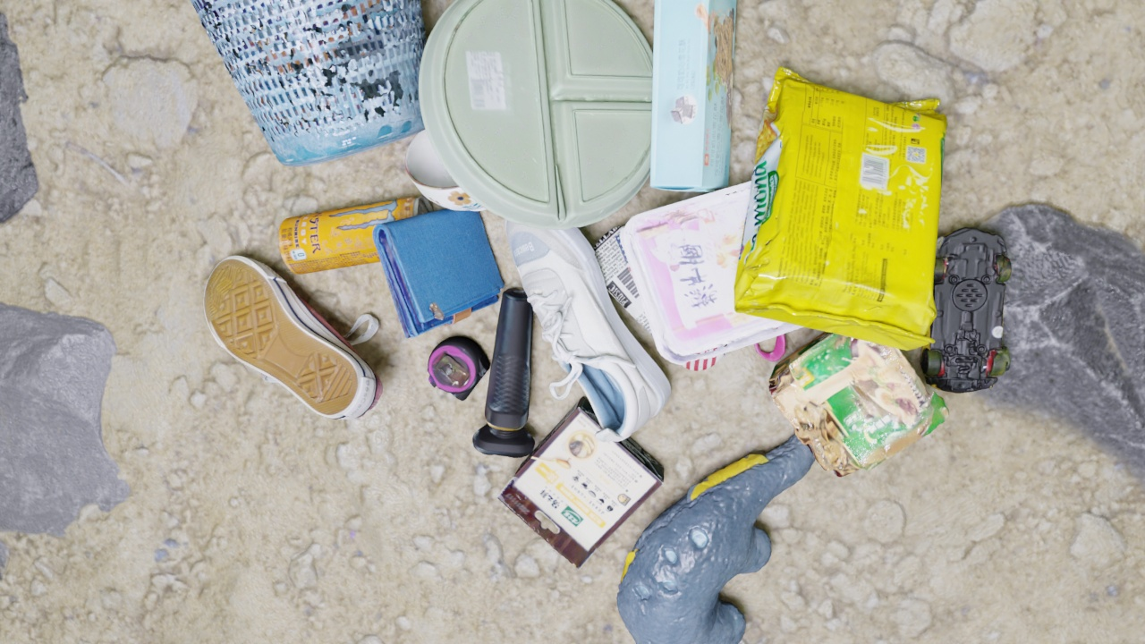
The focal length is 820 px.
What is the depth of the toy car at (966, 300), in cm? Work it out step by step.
Edges: (983, 230), (960, 393)
Actual size ≈ 15.0 cm
Size in pixels = √((983 - 960)² + (393 - 230)²) = 165 px
Depth = focal length · actual size / size in pixels = 820 · 15.0 / 165 = 74.5 cm
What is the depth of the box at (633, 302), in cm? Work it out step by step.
Edges: (598, 239), (707, 369)
Actual size ≈ 16.3 cm
Size in pixels = √((707 - 598)² + (369 - 239)²) = 170 px
Depth = focal length · actual size / size in pixels = 820 · 16.3 / 170 = 78.6 cm
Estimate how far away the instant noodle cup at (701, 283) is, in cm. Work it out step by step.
Edges: (679, 201), (731, 351)
Actual size ≈ 14.3 cm
Size in pixels = √((731 - 679)² + (351 - 201)²) = 159 px
Depth = focal length · actual size / size in pixels = 820 · 14.3 / 159 = 73.7 cm
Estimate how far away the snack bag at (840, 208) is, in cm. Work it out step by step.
Edges: (862, 96), (824, 332)
Actual size ≈ 19.8 cm
Size in pixels = √((862 - 824)² + (332 - 96)²) = 239 px
Depth = focal length · actual size / size in pixels = 820 · 19.8 / 239 = 67.9 cm
